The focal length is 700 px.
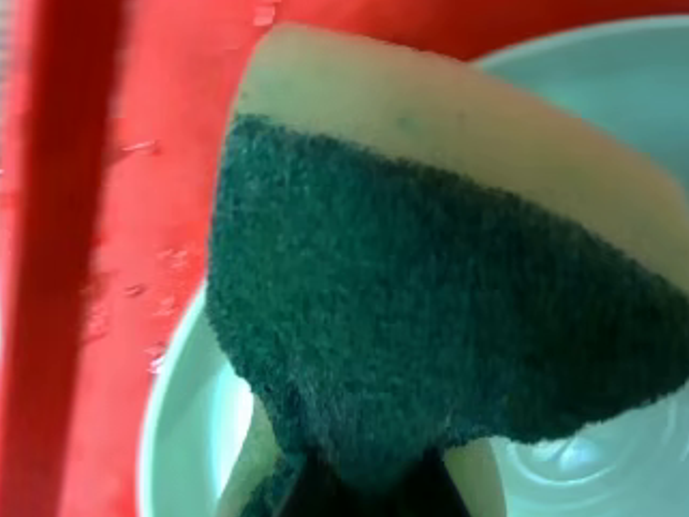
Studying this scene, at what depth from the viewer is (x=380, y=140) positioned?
0.077 metres

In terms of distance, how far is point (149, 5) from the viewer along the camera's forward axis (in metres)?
0.115

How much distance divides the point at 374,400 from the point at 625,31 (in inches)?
3.19

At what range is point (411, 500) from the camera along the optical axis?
0.245 ft

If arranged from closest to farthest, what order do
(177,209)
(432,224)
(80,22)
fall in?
(432,224) → (80,22) → (177,209)

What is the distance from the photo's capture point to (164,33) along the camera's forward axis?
0.386 ft

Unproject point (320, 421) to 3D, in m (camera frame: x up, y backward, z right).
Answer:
(-0.019, -0.081, -0.003)

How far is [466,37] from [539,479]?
103 mm

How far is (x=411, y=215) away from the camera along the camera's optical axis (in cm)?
7.6

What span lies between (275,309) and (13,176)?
0.059 m

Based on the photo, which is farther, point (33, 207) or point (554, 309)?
point (33, 207)

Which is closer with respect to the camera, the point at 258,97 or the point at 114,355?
the point at 258,97

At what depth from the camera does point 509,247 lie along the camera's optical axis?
0.077 meters

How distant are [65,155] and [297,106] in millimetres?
58

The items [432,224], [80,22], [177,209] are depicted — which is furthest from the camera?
[177,209]

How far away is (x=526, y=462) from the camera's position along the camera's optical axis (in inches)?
6.32

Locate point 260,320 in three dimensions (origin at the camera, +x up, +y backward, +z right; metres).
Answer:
(-0.007, -0.081, -0.010)

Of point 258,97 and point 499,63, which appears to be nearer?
point 258,97

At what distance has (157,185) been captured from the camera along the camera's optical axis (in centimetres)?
12.9

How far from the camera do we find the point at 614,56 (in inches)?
4.72

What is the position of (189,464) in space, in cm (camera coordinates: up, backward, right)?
(-4.2, -14.6, -3.1)

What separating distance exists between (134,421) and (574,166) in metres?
0.108
